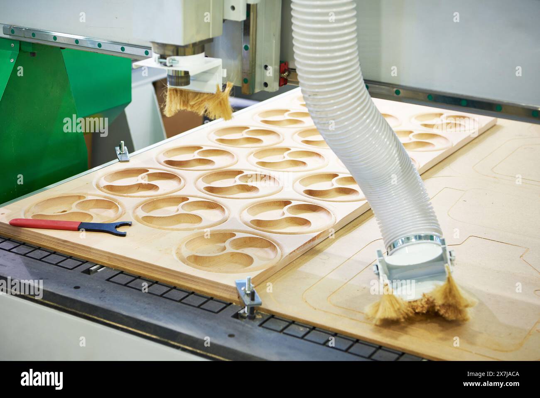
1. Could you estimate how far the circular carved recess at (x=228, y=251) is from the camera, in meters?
1.96 m
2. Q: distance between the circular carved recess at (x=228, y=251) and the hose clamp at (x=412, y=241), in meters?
0.38 m
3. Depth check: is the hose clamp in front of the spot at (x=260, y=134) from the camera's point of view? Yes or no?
Yes
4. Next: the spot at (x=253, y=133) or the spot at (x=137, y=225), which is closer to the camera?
The spot at (x=137, y=225)
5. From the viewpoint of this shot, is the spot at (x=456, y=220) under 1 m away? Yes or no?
No
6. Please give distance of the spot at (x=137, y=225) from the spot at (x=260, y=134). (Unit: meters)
0.66 m
